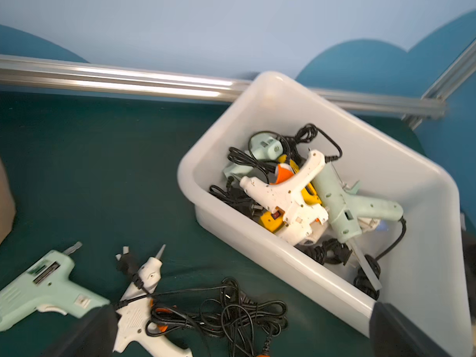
How far does the hand need to go straight ahead to be even with the white glue gun @ (280, 196)?
A: 46.0 centimeters B: 83.4 centimeters C: 151.5 centimeters D: 25.3 centimeters
D
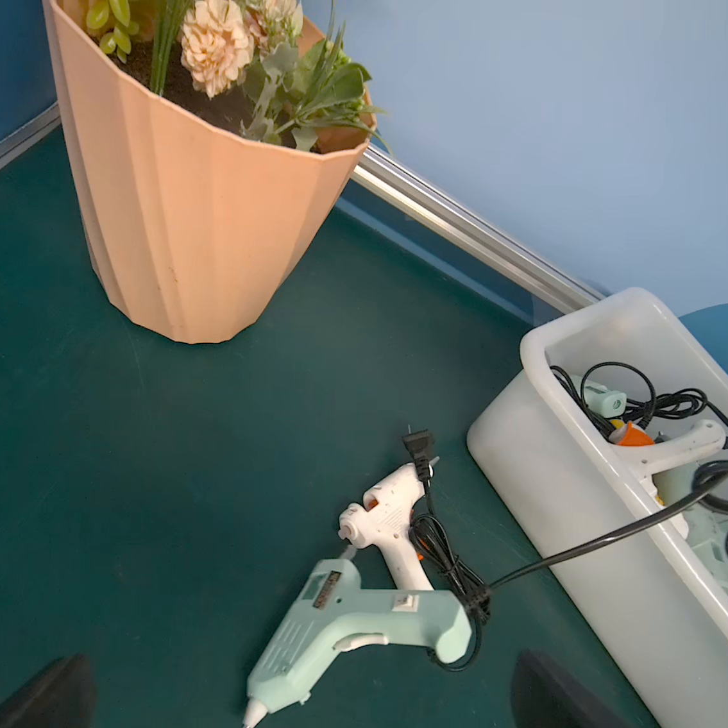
How far does the hand need to go straight ahead to be even with the flower pot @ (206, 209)?
A: 47.1 centimeters B: 30.1 centimeters C: 19.3 centimeters D: 12.4 centimeters
C
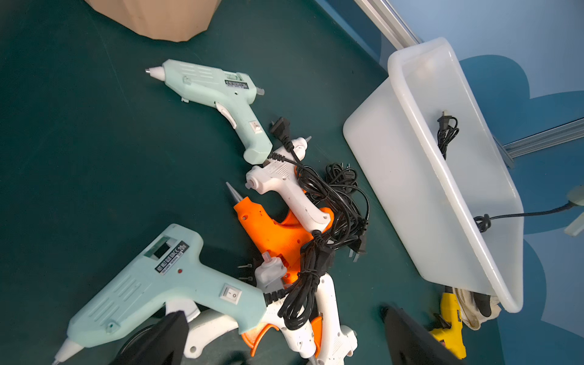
How far does the hand need to go straight ahead to be even with the solid orange glue gun @ (280, 238)?
A: 21.4 centimeters B: 11.5 centimeters
B
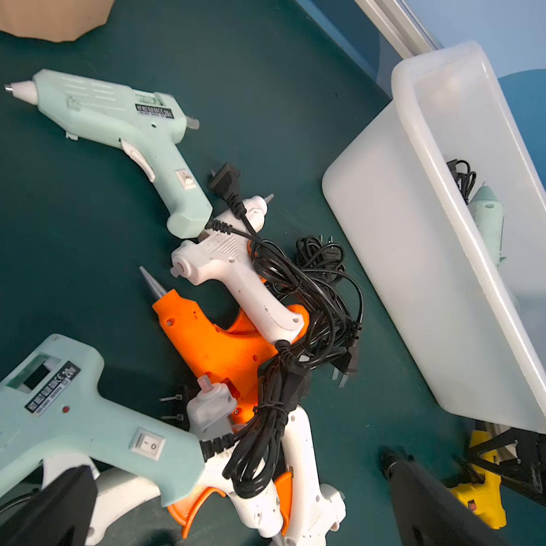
How far does the hand need to go straight ahead to be even with the white glue gun @ (213, 258)?
A: 21.6 centimeters B: 32.9 centimeters C: 9.3 centimeters D: 14.2 centimeters
D
